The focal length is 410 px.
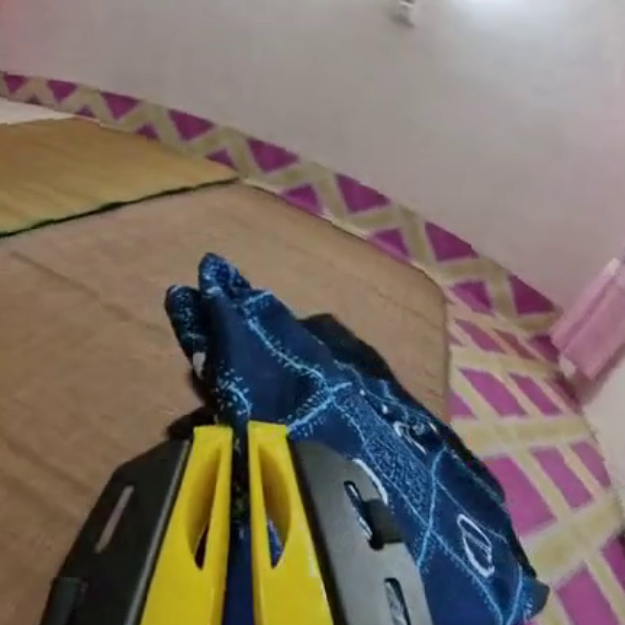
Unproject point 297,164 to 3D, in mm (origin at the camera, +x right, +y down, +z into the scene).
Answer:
(-44, -591, 1628)

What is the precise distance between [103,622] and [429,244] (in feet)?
5.493

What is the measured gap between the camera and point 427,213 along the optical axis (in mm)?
1591

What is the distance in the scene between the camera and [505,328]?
5.041 feet

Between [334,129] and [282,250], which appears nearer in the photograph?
[282,250]

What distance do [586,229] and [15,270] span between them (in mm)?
1818

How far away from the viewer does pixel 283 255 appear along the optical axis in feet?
3.401

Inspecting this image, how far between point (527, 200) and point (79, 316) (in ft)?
5.182

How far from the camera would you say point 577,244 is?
1495 millimetres

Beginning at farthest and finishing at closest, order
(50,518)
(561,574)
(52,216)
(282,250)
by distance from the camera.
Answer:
1. (282,250)
2. (52,216)
3. (561,574)
4. (50,518)

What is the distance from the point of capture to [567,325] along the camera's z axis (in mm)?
1401

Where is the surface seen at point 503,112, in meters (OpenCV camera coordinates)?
(0.730, -0.785, 1.442)

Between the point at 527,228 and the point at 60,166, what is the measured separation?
1.595m

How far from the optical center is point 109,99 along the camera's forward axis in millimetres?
1683

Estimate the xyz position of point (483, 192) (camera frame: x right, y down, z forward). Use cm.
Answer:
(65.4, -48.0, 153.0)

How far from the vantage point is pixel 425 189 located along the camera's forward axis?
1.572m

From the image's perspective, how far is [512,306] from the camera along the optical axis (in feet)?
5.255

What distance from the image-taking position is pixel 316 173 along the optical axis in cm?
162.6

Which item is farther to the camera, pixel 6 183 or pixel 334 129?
pixel 334 129

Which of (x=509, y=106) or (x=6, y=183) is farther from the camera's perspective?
(x=509, y=106)

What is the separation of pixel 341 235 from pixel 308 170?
0.354 m

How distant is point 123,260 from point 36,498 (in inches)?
19.37

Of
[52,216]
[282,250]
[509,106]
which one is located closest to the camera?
[52,216]
